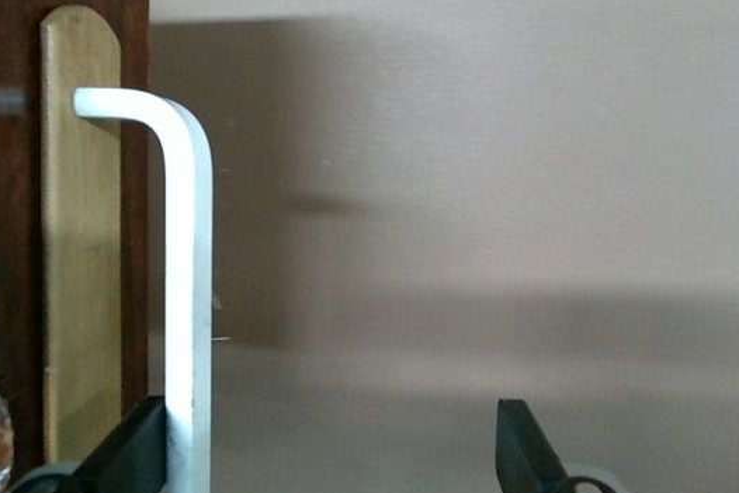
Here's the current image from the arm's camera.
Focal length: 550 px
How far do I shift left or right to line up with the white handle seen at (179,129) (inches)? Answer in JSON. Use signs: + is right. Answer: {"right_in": -1.4}
